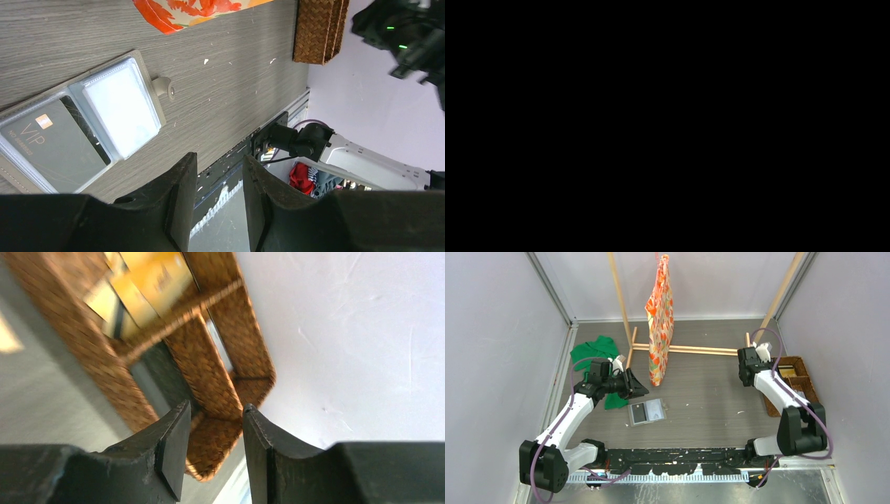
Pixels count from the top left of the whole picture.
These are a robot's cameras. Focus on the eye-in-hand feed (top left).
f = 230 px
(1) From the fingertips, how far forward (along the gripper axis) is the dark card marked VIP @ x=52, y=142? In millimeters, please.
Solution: 33 mm.
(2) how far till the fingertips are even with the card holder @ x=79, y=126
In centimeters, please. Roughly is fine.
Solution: About 5 cm, forward only.
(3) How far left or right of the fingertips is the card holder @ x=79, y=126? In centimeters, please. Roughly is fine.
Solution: From here, 13 cm to the left.
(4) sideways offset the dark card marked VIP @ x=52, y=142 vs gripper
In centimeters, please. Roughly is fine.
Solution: I'd say 15 cm to the left.
